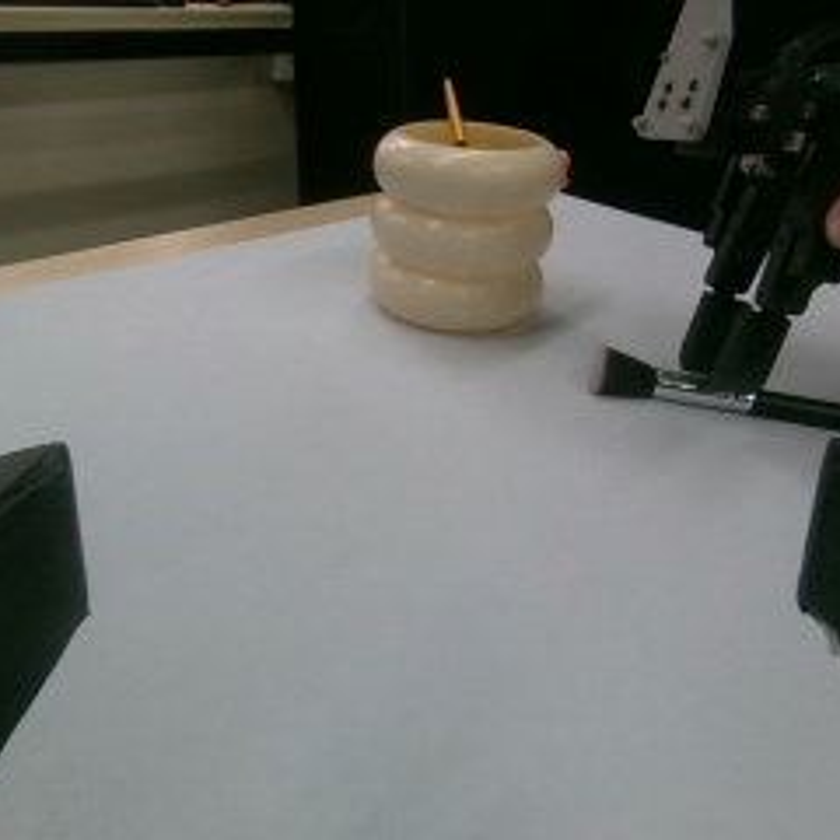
Could a parallel gripper set to 7.7 inches close around the cup? Write 1 for yes and 0 for no.
1
Find the real distance, not the image one, between the cup at (x=463, y=225) and the black makeup brush at (x=628, y=376). Report lengths in inches.
4.4 inches
